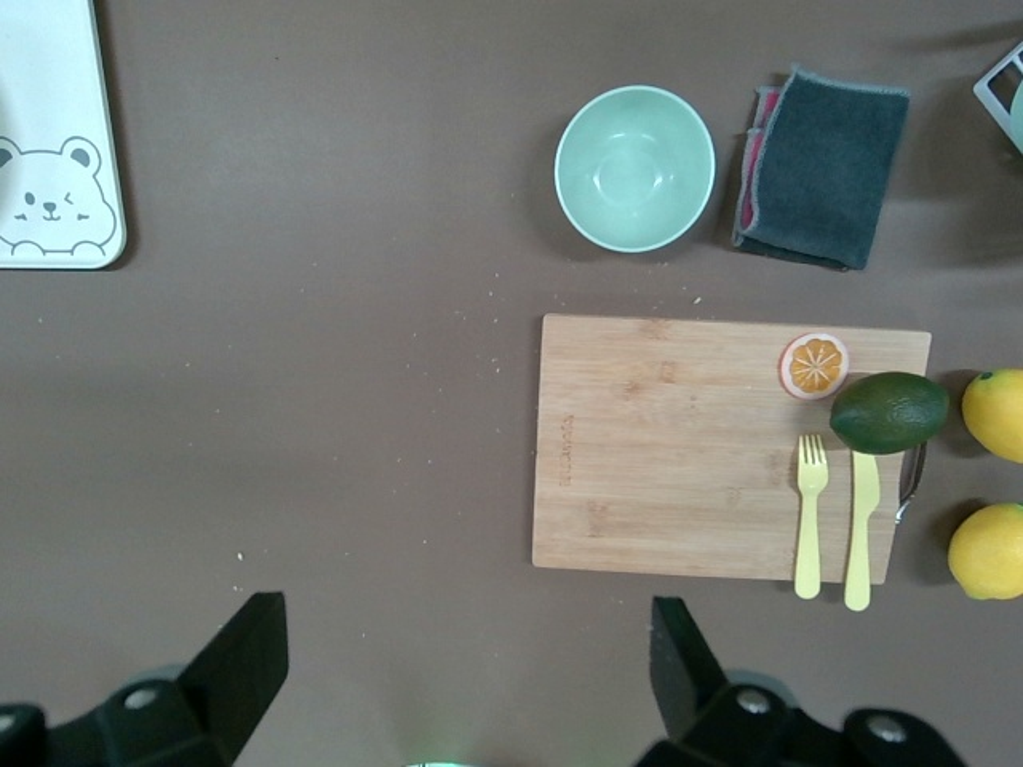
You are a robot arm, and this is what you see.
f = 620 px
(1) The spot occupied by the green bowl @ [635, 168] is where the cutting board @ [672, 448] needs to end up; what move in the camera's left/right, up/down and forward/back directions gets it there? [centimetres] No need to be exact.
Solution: 4 centimeters to the left, 23 centimeters up and 5 centimeters back
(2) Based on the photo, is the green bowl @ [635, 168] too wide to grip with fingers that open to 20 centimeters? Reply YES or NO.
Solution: NO
